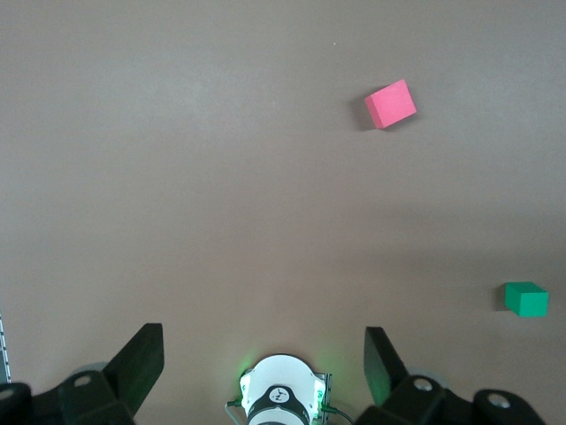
* **estimated 3D distance, the spot at <327, 178> to the spot at <46, 172>:** 57.3 centimetres
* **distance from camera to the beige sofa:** no beige sofa in this image
* **the green cube distance to camera:** 64.3 centimetres
* **depth at the red cube:** 57.9 centimetres
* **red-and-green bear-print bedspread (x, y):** not in this picture
